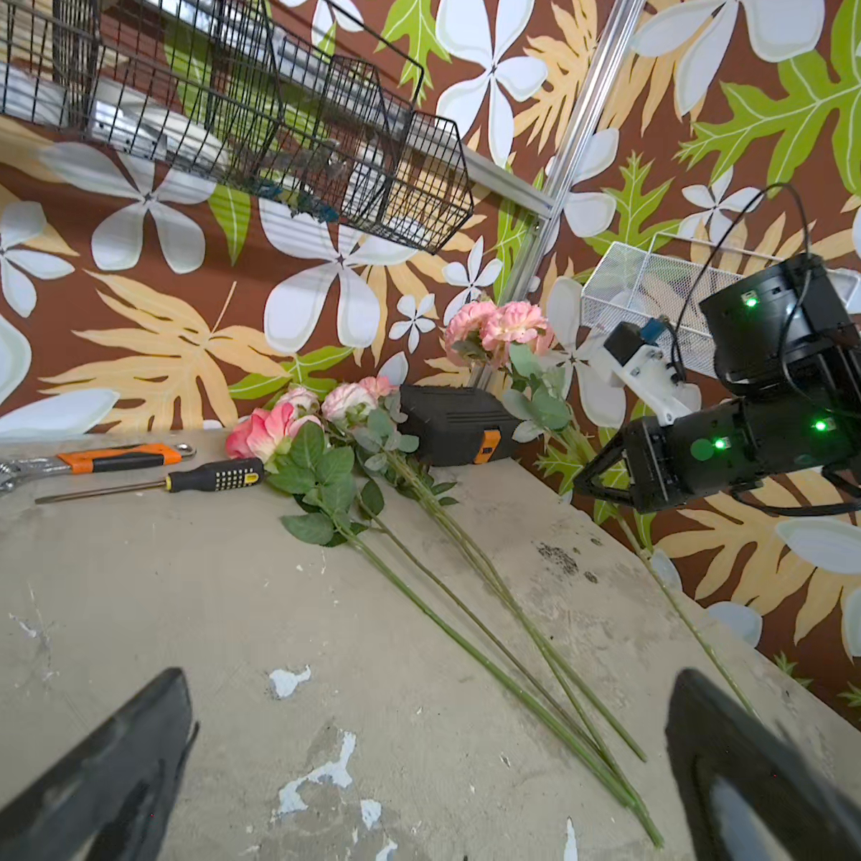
By how much should the gripper move forward to bring its tips level with the screwdriver at (x=225, y=473)? [centimetres] Number only.
35.4
Align with the screwdriver at (x=225, y=473): left or right?
left
